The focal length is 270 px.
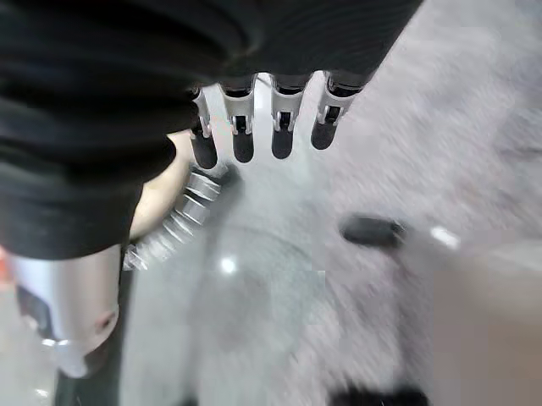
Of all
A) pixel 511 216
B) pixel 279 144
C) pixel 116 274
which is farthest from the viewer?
pixel 511 216

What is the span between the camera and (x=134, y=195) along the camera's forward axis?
6.5cm

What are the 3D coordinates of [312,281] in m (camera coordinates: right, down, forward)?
(0.130, 0.157, 0.656)

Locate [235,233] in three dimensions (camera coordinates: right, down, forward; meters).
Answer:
(-0.064, 0.044, 0.723)

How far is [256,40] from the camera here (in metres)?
0.06

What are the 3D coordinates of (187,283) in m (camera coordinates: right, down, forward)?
(-0.198, 0.188, 0.752)

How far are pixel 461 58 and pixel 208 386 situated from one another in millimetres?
999

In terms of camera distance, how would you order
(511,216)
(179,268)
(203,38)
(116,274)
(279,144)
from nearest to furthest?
(203,38) → (116,274) → (279,144) → (511,216) → (179,268)

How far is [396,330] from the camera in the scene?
60.5 centimetres

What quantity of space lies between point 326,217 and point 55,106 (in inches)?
25.47

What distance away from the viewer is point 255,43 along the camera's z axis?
0.06 metres

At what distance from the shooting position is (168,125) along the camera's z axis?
0.207ft

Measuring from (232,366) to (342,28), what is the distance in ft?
2.52

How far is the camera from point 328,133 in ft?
0.60

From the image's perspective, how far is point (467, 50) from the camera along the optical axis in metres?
0.60

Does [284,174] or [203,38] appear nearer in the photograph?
[203,38]

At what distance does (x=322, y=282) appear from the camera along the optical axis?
64.9 cm

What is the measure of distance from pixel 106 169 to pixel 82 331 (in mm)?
61

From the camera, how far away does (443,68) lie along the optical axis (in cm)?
61.3

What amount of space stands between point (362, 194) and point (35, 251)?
25.84 inches

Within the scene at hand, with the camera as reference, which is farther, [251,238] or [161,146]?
[251,238]

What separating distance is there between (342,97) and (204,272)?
0.68m

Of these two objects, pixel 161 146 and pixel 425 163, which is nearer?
pixel 161 146
